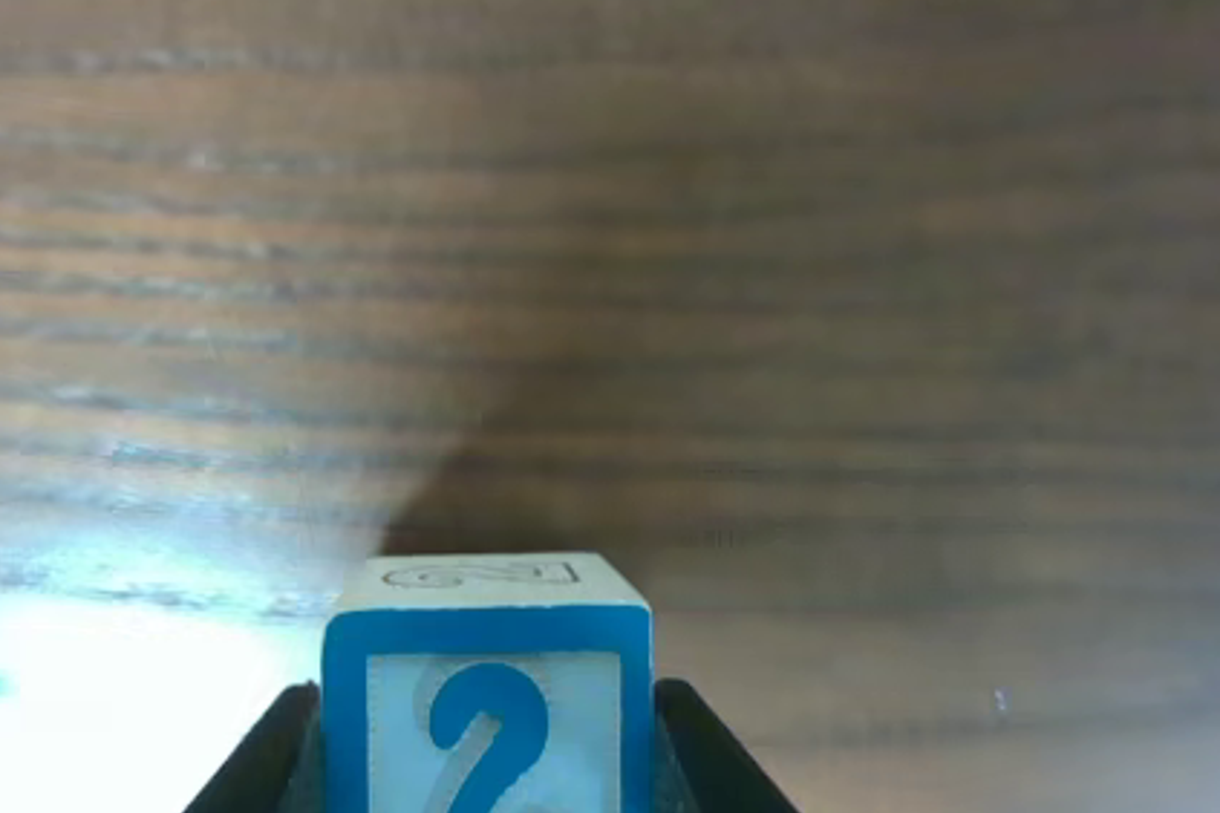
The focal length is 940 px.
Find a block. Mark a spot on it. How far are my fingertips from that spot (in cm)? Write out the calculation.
Where the fingertips would meet: at (470, 760), depth ≈ 9.5 cm
Block: at (485, 647), depth ≈ 8.1 cm
Forward = object depth − fingertip depth = 8.1 − 9.5 = -1.4 cm
Right of the fingertips ≈ 0.1 cm
Down from the fingertips ≈ -1.5 cm
Total distance = √(forward² + right² + down²) = √((-1.4)² + 0.1² + (-1.5)²) = 2.1 cm
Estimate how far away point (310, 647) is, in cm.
11.9
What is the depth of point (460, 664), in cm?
8.1
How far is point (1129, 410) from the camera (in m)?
0.114
